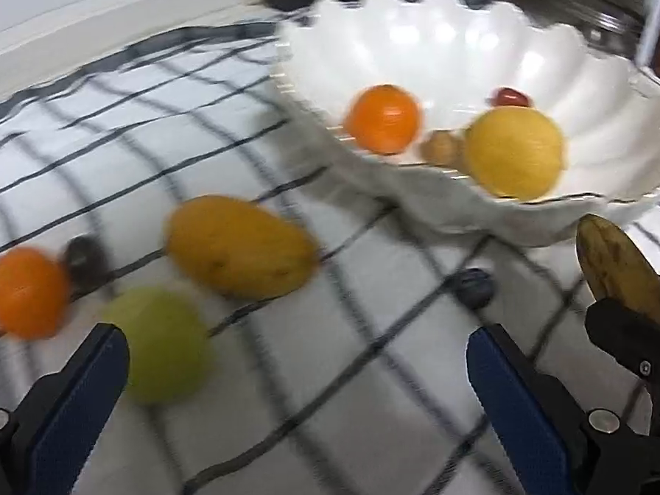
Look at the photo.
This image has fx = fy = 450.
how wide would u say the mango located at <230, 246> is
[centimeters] 4.5 centimeters
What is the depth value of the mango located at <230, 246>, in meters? 0.202 meters
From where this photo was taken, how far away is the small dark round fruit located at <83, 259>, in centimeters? 20.8 centimeters
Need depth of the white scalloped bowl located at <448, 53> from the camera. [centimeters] 37.2 centimeters
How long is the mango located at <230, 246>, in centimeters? 7.3 centimeters
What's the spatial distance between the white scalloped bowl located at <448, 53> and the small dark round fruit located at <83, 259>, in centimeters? 33.3 centimeters
